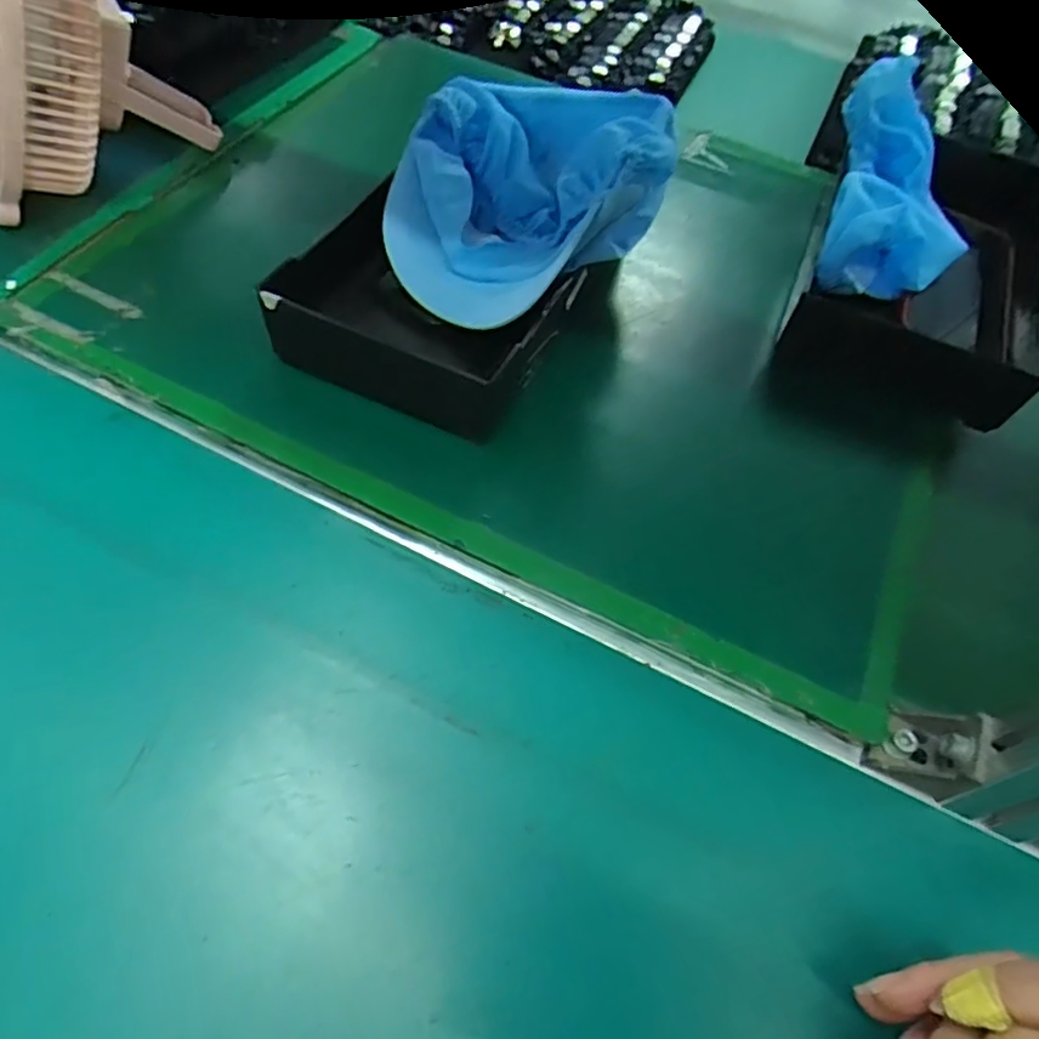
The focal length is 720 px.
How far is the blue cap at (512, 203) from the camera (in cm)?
49.2
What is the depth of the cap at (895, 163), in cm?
52.6
